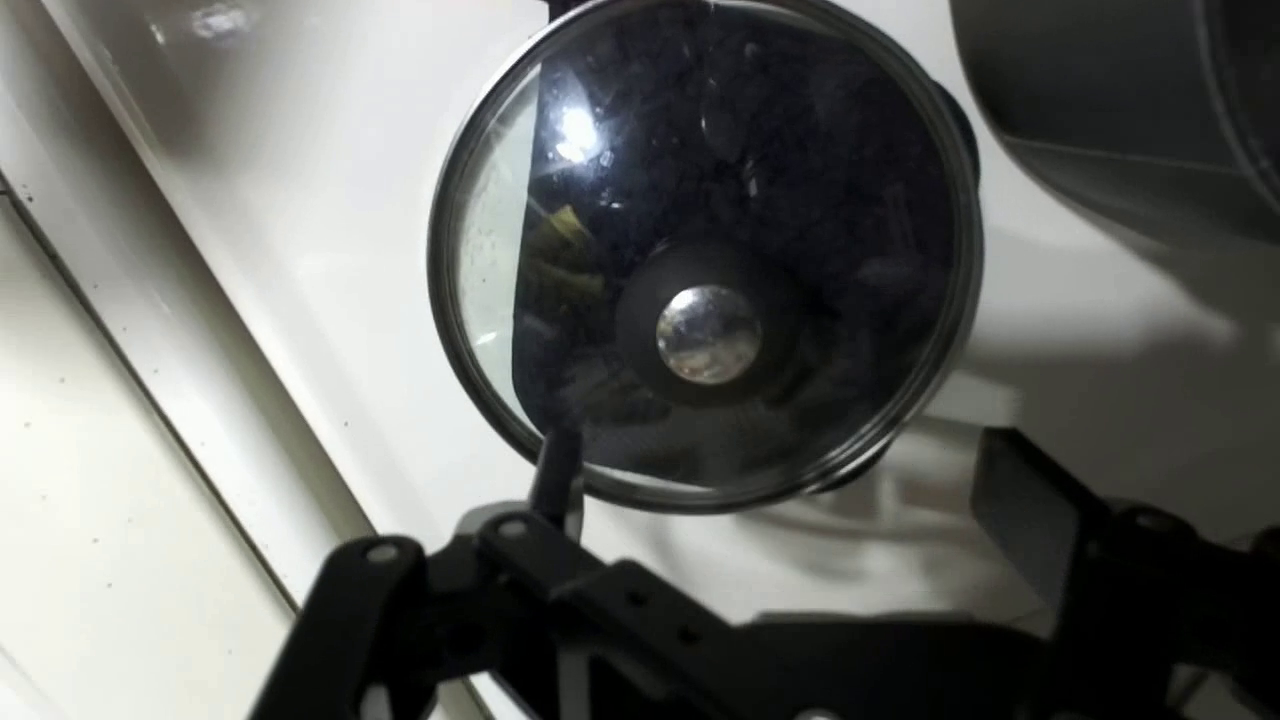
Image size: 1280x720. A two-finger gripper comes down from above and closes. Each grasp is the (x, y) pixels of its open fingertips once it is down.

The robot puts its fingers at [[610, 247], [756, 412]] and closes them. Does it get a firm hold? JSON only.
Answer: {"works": true}

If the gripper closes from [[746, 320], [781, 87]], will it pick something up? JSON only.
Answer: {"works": false, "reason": "finger_hits_object"}

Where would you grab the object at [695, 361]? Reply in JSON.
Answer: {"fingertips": [[597, 374], [817, 258]]}

